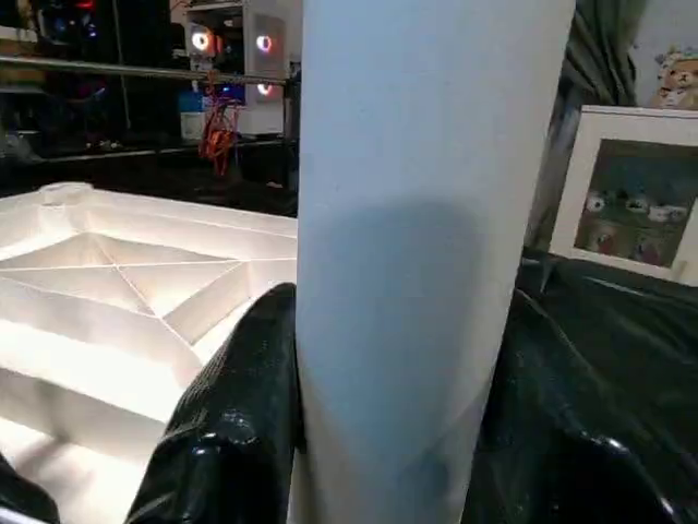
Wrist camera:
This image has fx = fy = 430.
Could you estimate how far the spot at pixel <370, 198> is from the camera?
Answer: about 6.1 cm
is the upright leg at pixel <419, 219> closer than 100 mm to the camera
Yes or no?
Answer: yes
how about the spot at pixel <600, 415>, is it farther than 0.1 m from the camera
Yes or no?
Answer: no
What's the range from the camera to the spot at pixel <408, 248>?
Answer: about 6.2 cm
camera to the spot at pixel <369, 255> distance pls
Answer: about 6.4 cm
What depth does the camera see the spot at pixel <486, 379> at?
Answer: about 7.9 cm
